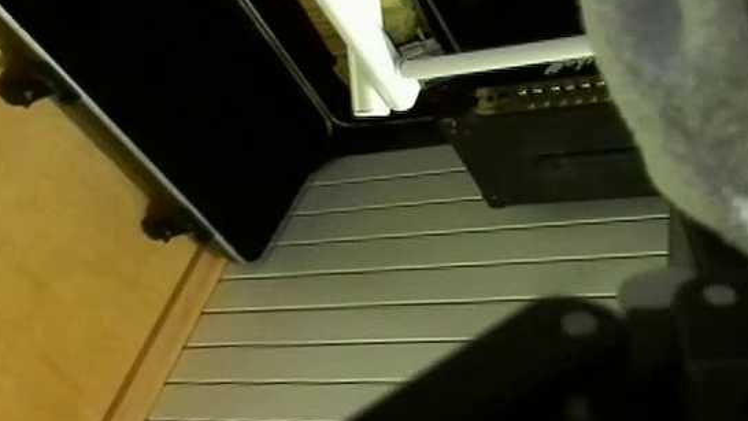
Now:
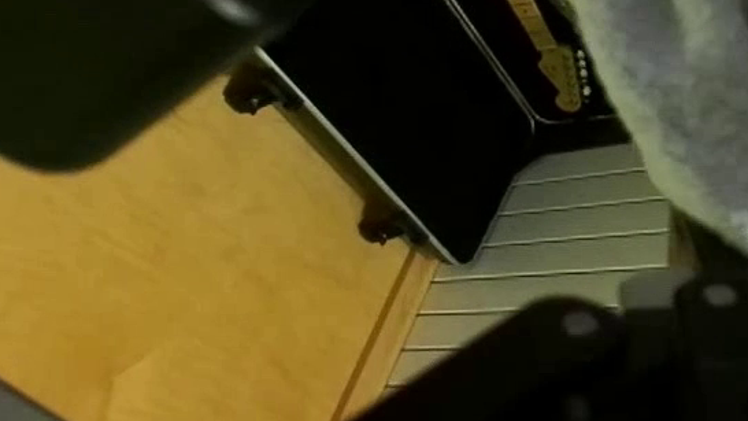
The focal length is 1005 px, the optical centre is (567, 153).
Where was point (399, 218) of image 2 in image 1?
[183, 216]
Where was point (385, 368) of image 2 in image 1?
[165, 365]
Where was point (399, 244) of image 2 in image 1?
[184, 242]
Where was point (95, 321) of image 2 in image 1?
out of view
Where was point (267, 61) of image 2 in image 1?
[42, 54]
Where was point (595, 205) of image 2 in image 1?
[383, 205]
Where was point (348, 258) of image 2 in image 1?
[129, 254]
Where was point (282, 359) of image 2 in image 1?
[52, 356]
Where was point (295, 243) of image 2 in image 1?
[70, 239]
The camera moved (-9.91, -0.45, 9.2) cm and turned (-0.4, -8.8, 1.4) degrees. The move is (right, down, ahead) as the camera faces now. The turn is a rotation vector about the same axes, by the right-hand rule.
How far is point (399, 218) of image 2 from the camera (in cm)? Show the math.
Same point in image 1: (183, 216)
Lens distortion: small
With the camera's turn undone = (183, 216) rotated by (0.4, 8.8, -1.4) degrees = (353, 213)
Shift in x = 353 − 399 = -46 px
Pixels from centre = 353 − 567 = -214 px
Depth = (focal length × move right − pixels from centre × move ahead) / shift = (1005 × (-9.91) − (-214) × 9.2) / (-46) = (-9959.55 − (-1968.8)) / (-46) = -7990.75 / (-46) = 173.7 cm
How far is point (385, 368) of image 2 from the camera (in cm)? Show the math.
Same point in image 1: (165, 365)
Lens distortion: small
With the camera's turn undone = (165, 365) rotated by (0.4, 8.8, -1.4) degrees = (340, 355)
Shift in x = 340 − 385 = -45 px
Pixels from centre = 340 − 567 = -227 px
Depth = (focal length × move right − pixels from centre × move ahead) / shift = (1005 × (-9.91) − (-227) × 9.2) / (-45) = (-9959.55 − (-2088.4)) / (-45) = -7871.15 / (-45) = 174.9 cm
